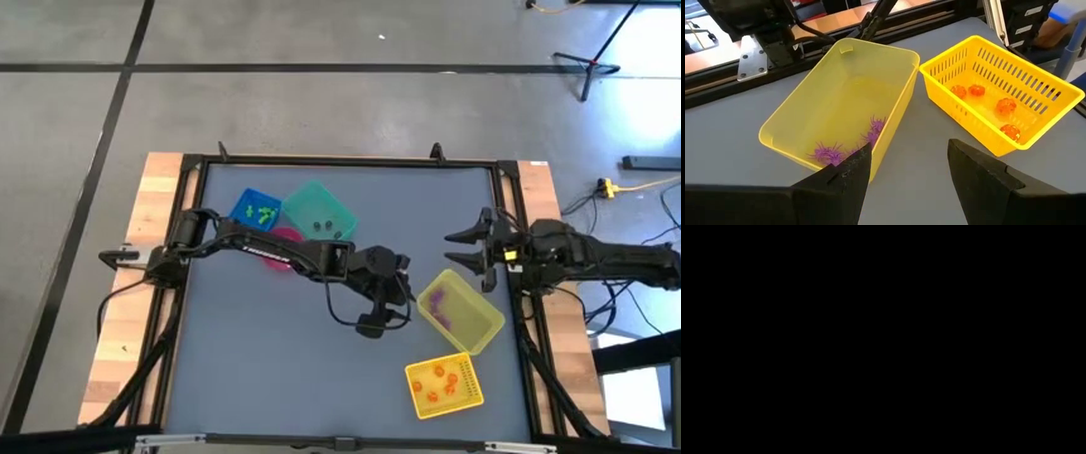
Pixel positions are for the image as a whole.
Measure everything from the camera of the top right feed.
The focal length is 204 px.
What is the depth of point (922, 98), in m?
0.305
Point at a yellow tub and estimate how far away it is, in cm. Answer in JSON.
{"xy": [842, 100], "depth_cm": 31.2}
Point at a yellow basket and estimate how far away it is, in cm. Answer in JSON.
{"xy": [1004, 94], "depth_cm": 29.1}
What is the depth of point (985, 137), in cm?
23.1
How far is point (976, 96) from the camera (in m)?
0.296
